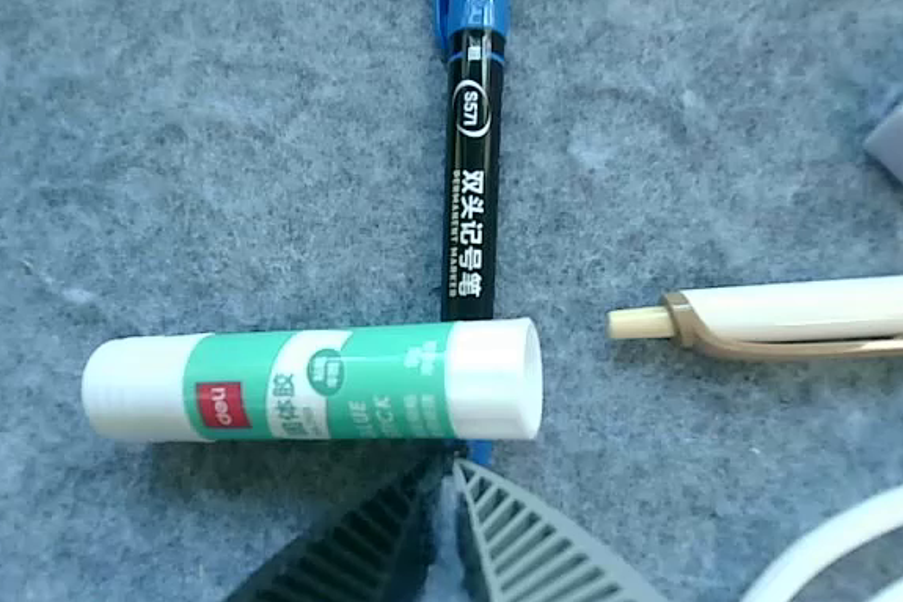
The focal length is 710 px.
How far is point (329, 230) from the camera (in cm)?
14.5
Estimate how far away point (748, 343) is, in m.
0.129
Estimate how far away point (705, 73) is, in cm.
14.1
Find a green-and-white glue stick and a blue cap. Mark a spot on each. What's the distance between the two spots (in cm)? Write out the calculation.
Green-and-white glue stick: at (464, 379), depth ≈ 11.3 cm
Blue cap: at (468, 13), depth ≈ 13.6 cm
Gap across the image ≈ 7.0 cm
Depth gap = 13.6 − 11.3 = 2.3 cm
Total distance = √(gap across the image² + depth gap²) = √(7.0² + 2.3²) = 7.4 cm
